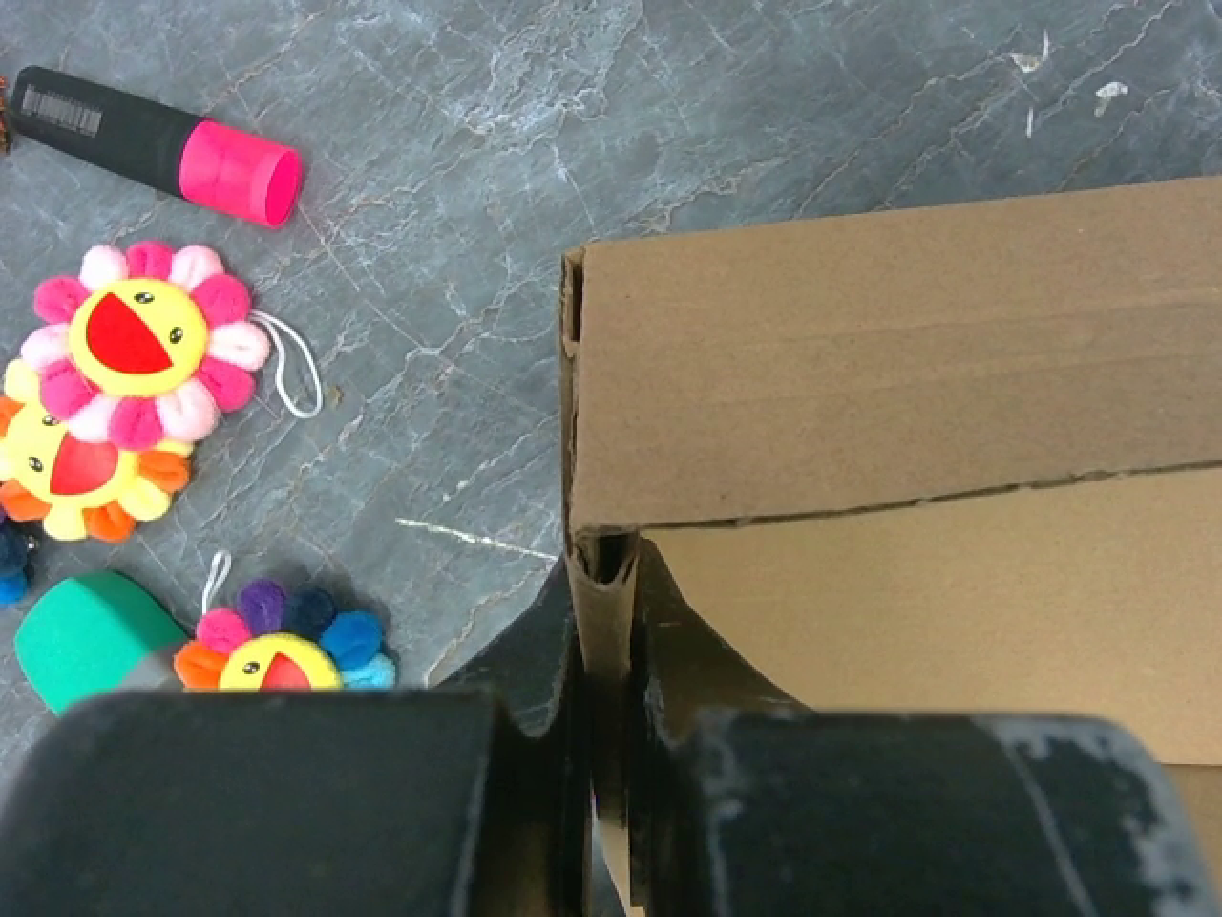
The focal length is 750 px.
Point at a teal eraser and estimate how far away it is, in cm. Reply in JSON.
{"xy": [96, 635], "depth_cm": 24.5}
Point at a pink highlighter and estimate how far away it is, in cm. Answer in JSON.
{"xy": [226, 170], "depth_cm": 23.6}
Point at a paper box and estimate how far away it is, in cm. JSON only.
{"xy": [909, 444], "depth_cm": 7.9}
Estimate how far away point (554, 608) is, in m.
0.105
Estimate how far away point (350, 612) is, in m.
0.246
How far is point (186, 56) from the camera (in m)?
0.254
